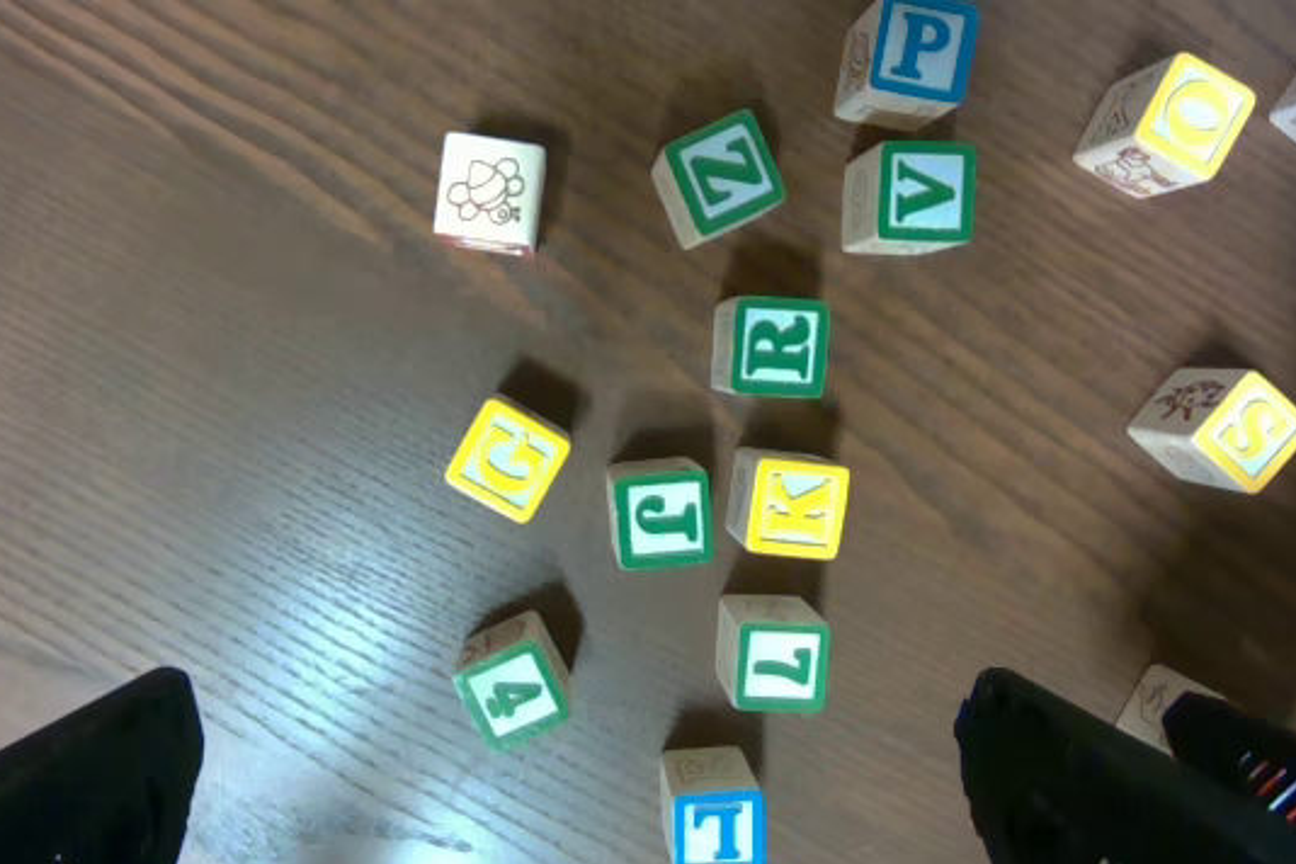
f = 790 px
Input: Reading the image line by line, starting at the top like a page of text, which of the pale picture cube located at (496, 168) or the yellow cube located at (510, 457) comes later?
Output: the yellow cube
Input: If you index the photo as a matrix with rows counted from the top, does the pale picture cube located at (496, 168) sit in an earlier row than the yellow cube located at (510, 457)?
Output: yes
